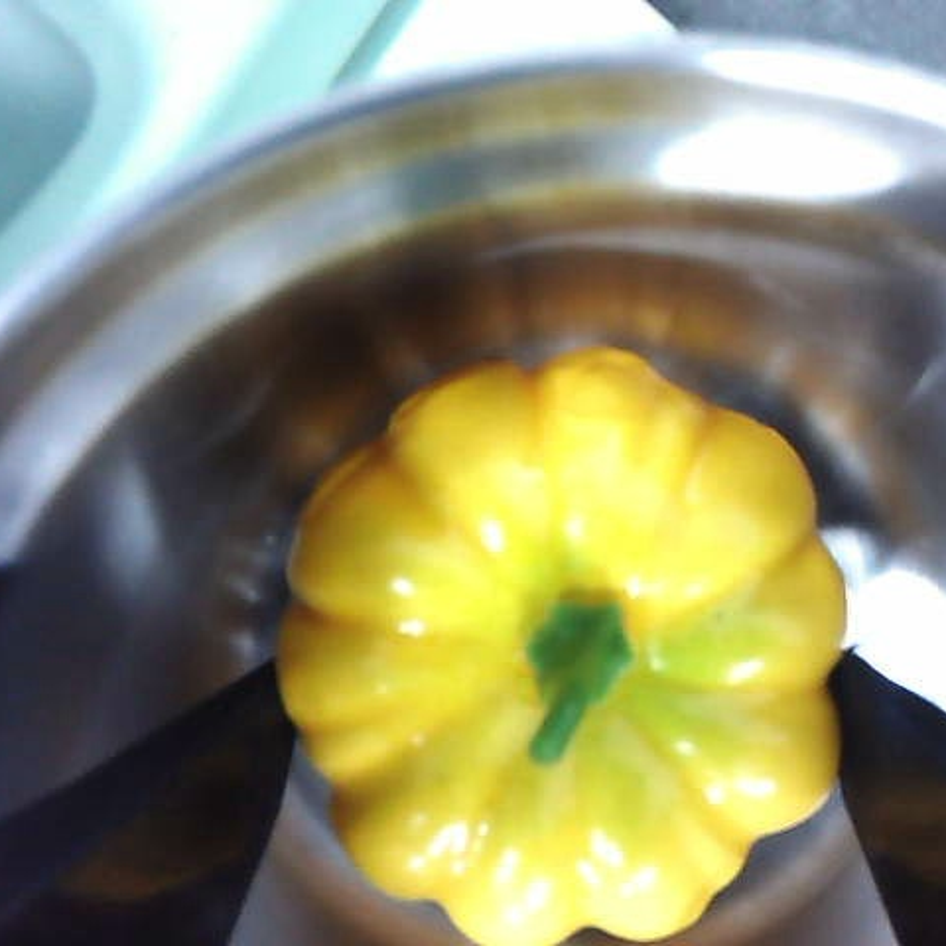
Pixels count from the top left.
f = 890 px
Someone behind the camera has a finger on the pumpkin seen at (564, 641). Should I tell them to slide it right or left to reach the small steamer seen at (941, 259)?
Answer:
Right
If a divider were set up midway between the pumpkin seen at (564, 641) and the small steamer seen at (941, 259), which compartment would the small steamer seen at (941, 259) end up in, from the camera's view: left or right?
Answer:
Right
